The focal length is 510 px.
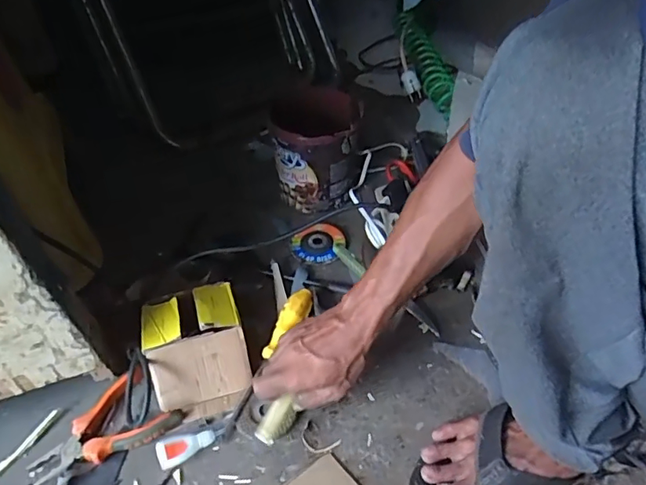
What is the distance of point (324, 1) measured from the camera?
1.34 metres

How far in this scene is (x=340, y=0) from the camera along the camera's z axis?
1416 mm

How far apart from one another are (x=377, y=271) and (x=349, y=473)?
0.725 feet

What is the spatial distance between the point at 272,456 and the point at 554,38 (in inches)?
19.14

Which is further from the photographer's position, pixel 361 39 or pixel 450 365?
pixel 361 39

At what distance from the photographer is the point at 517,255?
298mm

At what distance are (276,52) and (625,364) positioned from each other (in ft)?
3.92

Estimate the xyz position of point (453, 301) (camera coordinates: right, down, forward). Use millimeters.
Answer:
(181, 82, 701)

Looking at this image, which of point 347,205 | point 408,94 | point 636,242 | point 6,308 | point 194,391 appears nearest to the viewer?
point 636,242

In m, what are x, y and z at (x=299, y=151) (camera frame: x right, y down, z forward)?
(-0.036, -0.136, 0.757)

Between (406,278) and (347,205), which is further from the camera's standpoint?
(347,205)

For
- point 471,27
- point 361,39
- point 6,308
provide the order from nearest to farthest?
1. point 6,308
2. point 471,27
3. point 361,39

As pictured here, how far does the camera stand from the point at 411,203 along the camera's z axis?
0.50 m

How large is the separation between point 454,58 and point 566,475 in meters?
1.04

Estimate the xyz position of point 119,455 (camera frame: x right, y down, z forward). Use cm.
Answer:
(-22.5, 23.5, 55.9)

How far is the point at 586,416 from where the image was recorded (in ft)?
1.41

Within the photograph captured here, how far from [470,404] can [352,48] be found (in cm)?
95.1

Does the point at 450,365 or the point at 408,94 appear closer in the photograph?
the point at 450,365

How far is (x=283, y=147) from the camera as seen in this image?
76.2 centimetres

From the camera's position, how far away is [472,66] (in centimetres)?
116.5

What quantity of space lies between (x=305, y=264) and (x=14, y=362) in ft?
1.25

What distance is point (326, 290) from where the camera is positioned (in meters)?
0.71

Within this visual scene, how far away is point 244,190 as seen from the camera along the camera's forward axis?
932 millimetres
